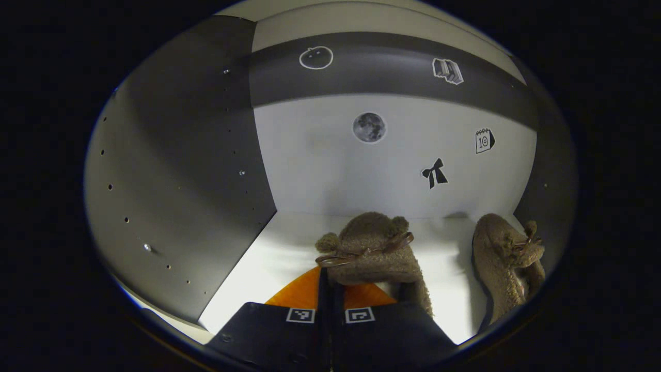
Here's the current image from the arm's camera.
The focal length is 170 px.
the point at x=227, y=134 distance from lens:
6.1 inches.
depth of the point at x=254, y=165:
8.4 inches.
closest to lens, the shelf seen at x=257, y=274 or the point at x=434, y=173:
The shelf seen at x=257, y=274.
